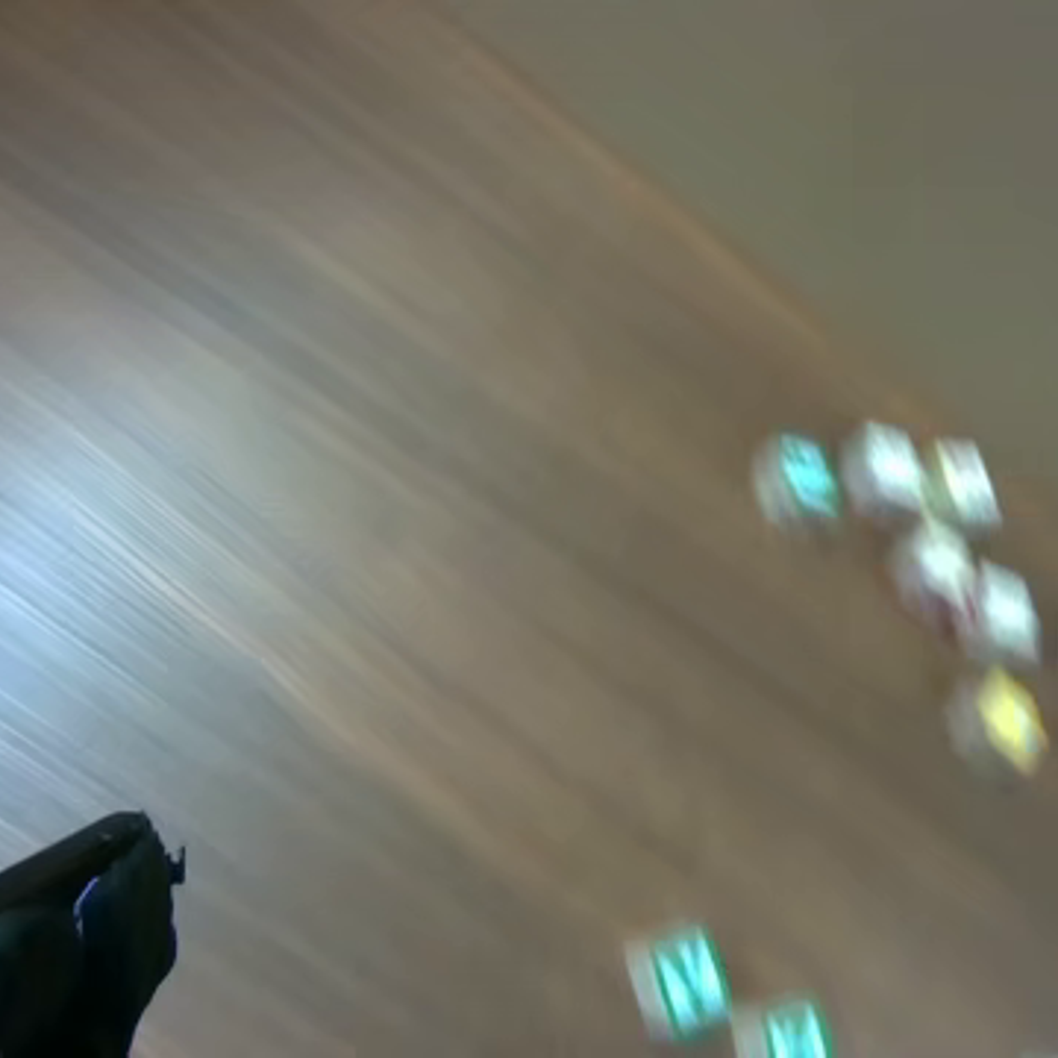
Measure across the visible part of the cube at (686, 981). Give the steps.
True size ~ 3.9 cm
Endpoints: (640, 997), (721, 970)
Size in pixels = sqrt((721 - 640)**2 + (997 - 970)**2) = 85 px
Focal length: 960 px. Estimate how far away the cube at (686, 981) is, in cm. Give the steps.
Depth = focal length * true size / size in pixels = 960 * 3.9 / 85 = 44.0 cm
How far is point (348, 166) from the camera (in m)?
0.54
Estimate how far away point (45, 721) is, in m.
0.38
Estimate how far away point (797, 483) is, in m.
0.55
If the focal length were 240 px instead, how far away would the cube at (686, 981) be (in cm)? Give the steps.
Depth = focal length * true size / size in pixels = 240 * 3.9 / 85 = 11.0 cm
